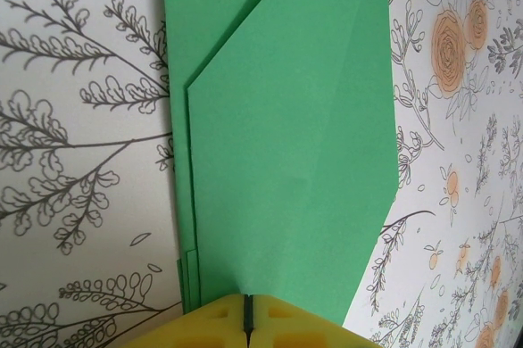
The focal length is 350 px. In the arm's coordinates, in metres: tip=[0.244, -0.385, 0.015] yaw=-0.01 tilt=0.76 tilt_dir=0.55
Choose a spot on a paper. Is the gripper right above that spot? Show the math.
Paper: pixel (291, 149)
Going straight down, the gripper lands at: (239, 308)
Error right in the image ≈ 0.016 m
Error up in the image ≈ 0.044 m
Image right, in the arm's axes = (cos(yaw), sin(yaw)) = (cos(-0.01), sin(-0.01)) = (1.000, -0.010)
Image up, in the arm's axes = (-sin(yaw), cos(yaw)) = (0.010, 1.000)
Move = error right × image right + error up × image up = 0.016 × (1.000, -0.010) + 0.044 × (0.010, 1.000) = (0.016, 0.044) m
Goal = tip + move = (0.244, -0.385) + (0.016, 0.044) = (0.260, -0.341) m
Length of the move = √(0.016² + 0.044²) = 0.047 m
Lined up (within 0.02 m)? 0.047 ≥ 0.02, so no
